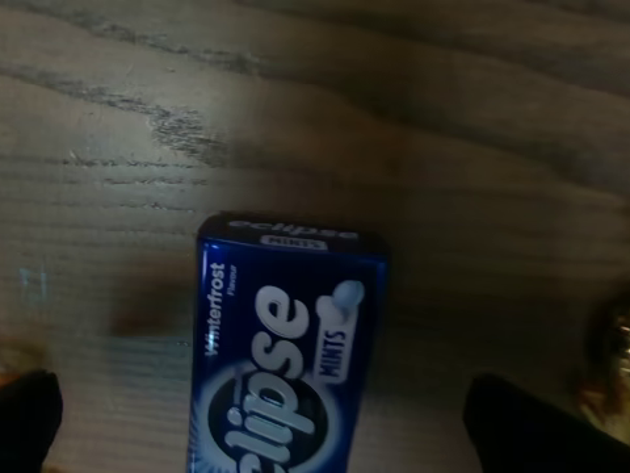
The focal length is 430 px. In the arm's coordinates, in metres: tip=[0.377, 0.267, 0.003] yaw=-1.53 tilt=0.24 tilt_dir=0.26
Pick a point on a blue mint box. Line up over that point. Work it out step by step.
Blue mint box: at (288, 347)
Going straight down, the gripper lands at: (270, 372)
Offset right in the image ≈ 0.003 m
Offset up in the image ≈ 0.012 m
Image right, in the arm's axes = (cos(yaw), sin(yaw)) = (cos(-1.53), sin(-1.53)) = (0.041, -0.999)
Image up, in the arm's axes = (-sin(yaw), cos(yaw)) = (0.999, 0.041)
Move = offset right × image right + offset up × image up = 0.003 × (0.041, -0.999) + 0.012 × (0.999, 0.041) = (0.012, -0.003) m
Target = tip + move = (0.377, 0.267) + (0.012, -0.003) = (0.389, 0.264) m
Distance to move = √(0.012² + (-0.003)²) = 0.012 m
Lined up already (within 0.02 m)? 0.012 < 0.02, so yes
